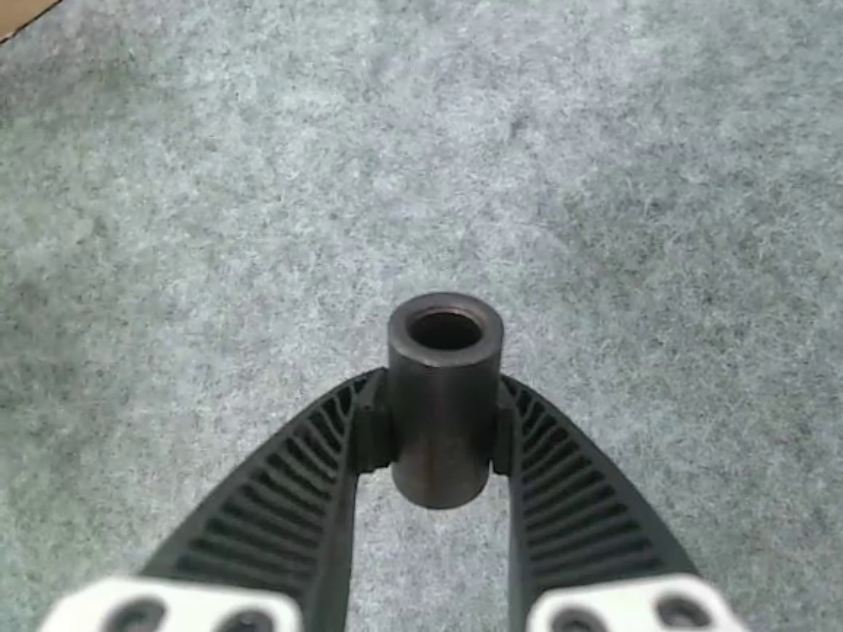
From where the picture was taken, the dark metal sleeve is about 0.111 m away.
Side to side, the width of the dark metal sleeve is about 0.020 m.
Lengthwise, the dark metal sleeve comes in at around 0.043 m.
